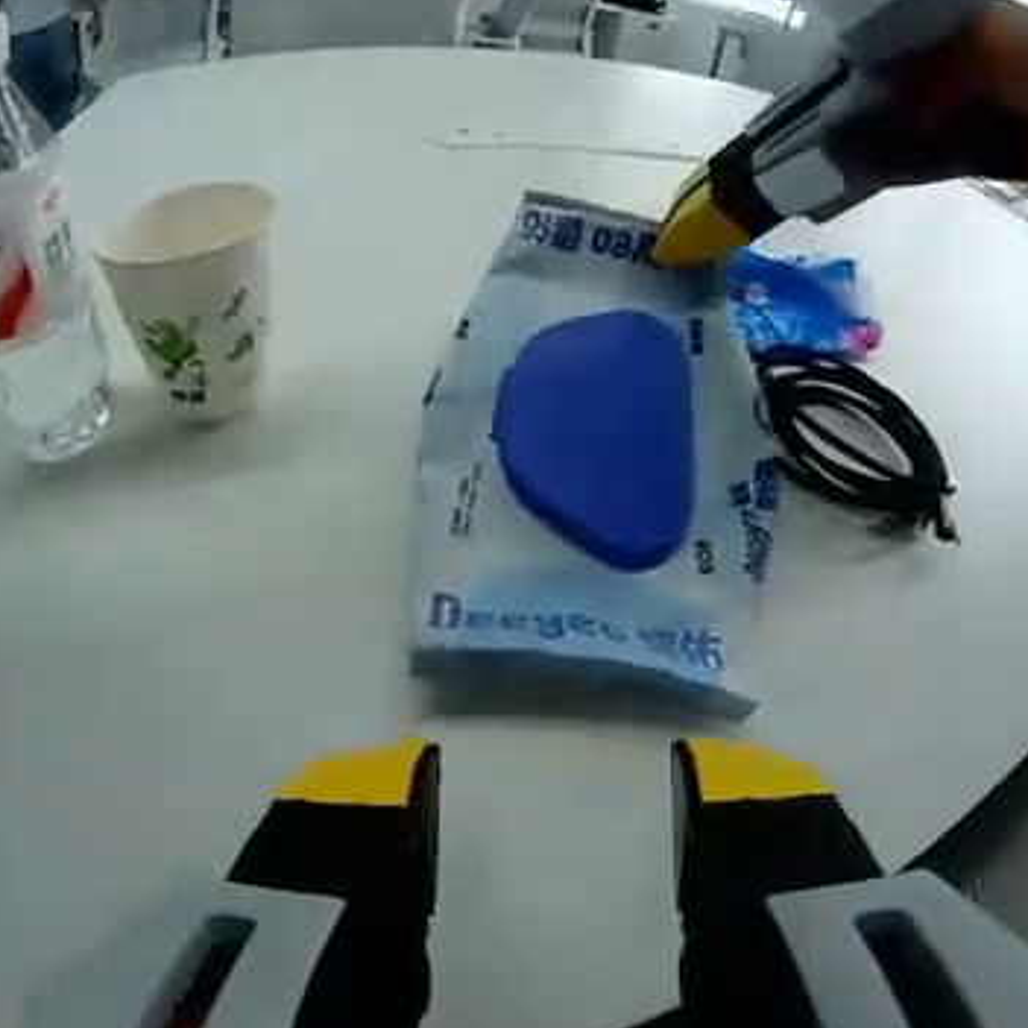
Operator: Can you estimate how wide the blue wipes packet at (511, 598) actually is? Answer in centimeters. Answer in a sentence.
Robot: It's about 13.7 cm across.
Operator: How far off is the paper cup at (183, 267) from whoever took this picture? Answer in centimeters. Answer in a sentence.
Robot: That's 16.7 cm.
